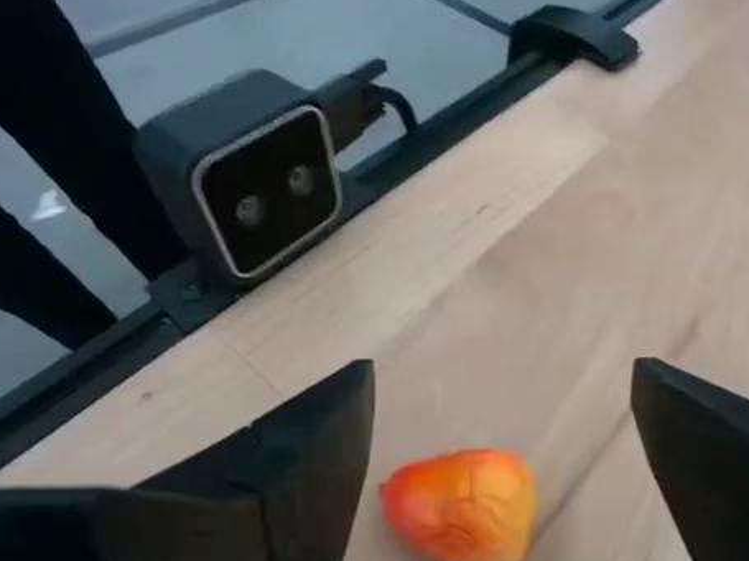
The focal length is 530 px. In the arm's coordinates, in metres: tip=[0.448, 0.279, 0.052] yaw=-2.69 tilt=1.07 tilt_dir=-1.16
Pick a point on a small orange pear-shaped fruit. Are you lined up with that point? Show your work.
Small orange pear-shaped fruit: pixel (460, 494)
Going straight down, the gripper lands at: (479, 461)
Gap right in the image ≈ -0.007 m
Gap up in the image ≈ -0.015 m
Image right, in the arm's axes = (cos(yaw), sin(yaw)) = (cos(-2.69), sin(-2.69)) = (-0.900, -0.436)
Image up, in the arm's axes = (-sin(yaw), cos(yaw)) = (0.436, -0.900)
Move = gap right × image right + gap up × image up = -0.007 × (-0.900, -0.436) + (-0.015) × (0.436, -0.900) = (0.000, 0.017) m
Goal = tip + move = (0.448, 0.279) + (0.000, 0.017) = (0.448, 0.296) m
Length of the move = √(0.000² + 0.017²) = 0.017 m
Lined up (within 0.02 m)? 0.017 < 0.02, so yes
